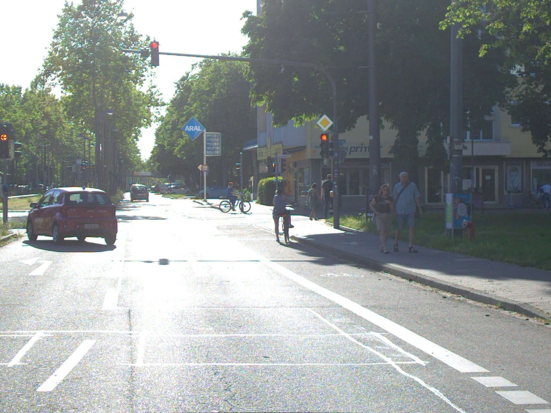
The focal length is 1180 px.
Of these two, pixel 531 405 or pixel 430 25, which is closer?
pixel 531 405

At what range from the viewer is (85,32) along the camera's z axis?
7692cm

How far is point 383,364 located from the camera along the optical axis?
1022 cm

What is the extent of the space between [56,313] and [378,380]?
18.4ft

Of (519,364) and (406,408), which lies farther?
(519,364)

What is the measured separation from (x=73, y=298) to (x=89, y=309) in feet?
4.27

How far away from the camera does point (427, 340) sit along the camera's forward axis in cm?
1160

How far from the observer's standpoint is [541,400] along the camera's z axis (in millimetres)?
8312

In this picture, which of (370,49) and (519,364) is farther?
(370,49)

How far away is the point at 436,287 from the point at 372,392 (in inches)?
394

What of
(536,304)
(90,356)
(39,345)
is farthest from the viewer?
(536,304)

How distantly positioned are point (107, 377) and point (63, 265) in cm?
1367

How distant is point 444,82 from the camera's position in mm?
39128

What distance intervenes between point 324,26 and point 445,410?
34.4m

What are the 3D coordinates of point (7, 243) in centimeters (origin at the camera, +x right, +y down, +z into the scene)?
(-632, 87, 2775)

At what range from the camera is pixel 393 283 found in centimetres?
1922

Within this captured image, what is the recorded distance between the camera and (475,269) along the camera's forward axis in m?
20.4

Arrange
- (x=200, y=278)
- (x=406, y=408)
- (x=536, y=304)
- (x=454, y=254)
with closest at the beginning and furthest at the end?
1. (x=406, y=408)
2. (x=536, y=304)
3. (x=200, y=278)
4. (x=454, y=254)

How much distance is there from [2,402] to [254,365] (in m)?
2.52

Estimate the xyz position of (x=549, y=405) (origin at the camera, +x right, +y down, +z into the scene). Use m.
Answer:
(1.88, 1.36, 8.13)

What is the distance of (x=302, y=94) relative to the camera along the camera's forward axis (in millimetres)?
42539

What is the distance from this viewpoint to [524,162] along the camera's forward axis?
7663cm

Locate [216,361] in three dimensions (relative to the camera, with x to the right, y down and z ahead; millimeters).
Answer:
(-511, 1321, 10125)
